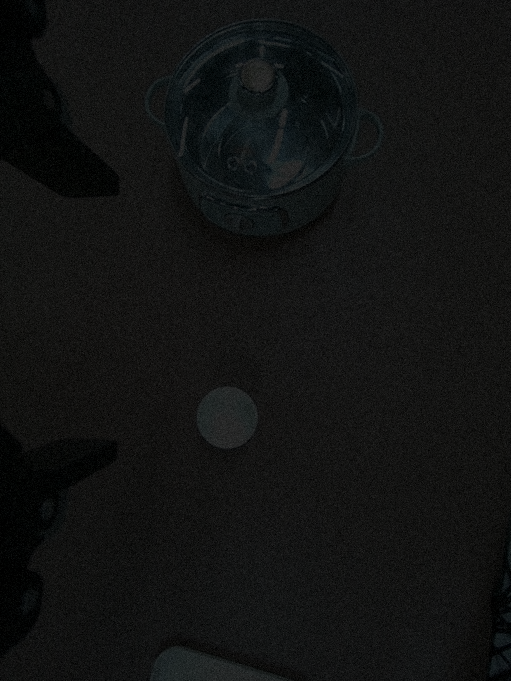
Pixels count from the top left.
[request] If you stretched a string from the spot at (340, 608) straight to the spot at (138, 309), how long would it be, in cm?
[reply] 51.4
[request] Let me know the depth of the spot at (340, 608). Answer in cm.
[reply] 56.2
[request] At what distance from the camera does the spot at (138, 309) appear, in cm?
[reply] 62.9
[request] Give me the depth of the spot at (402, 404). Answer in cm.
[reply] 58.8
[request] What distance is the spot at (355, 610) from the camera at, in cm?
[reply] 56.0
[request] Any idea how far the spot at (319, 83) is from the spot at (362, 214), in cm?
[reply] 18.8
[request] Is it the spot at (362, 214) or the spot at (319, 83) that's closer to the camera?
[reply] spot at (319, 83)
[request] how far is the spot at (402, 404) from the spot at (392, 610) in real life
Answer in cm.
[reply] 28.0
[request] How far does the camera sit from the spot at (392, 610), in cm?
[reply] 55.7
